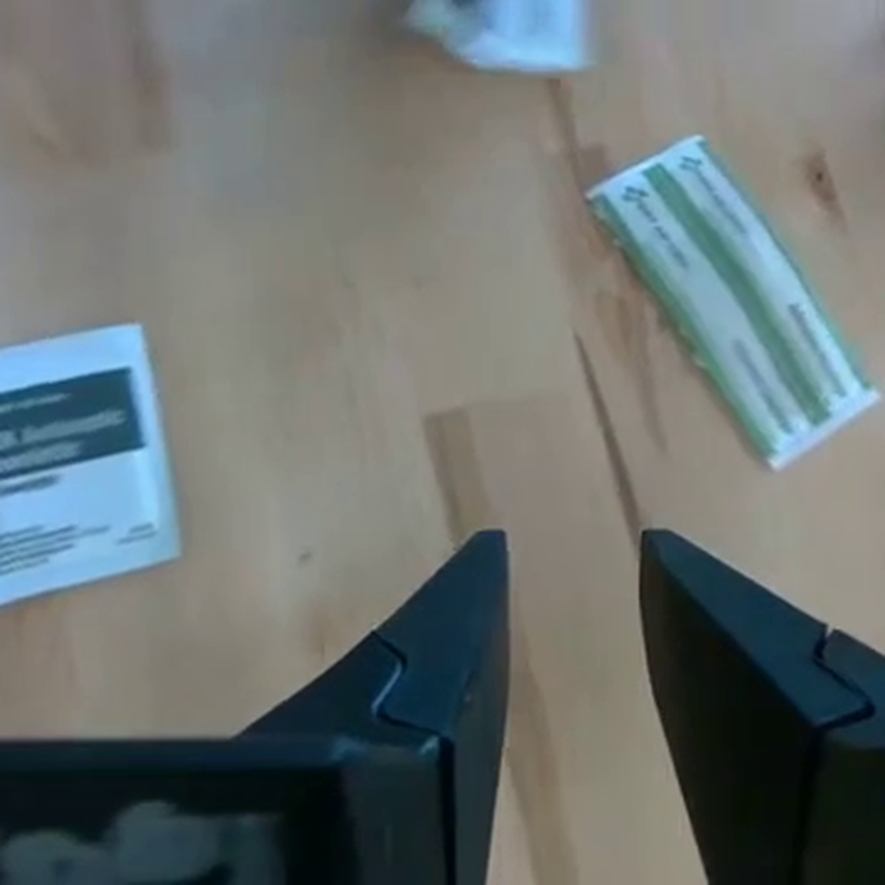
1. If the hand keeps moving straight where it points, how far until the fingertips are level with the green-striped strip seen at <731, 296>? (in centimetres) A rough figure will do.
12 cm
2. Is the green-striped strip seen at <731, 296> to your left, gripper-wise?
Nope
